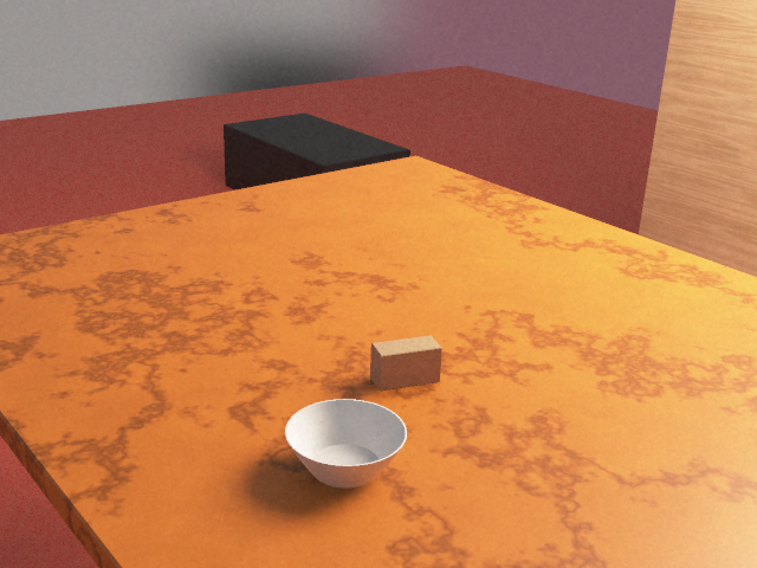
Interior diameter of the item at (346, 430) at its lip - 10 cm
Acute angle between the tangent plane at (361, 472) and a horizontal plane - 61°
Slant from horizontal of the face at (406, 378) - 90°
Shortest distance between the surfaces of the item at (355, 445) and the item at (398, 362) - 8 cm
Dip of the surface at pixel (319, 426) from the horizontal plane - 59°
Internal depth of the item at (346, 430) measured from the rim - 3 cm
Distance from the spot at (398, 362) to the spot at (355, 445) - 11 cm
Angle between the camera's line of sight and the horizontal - 24°
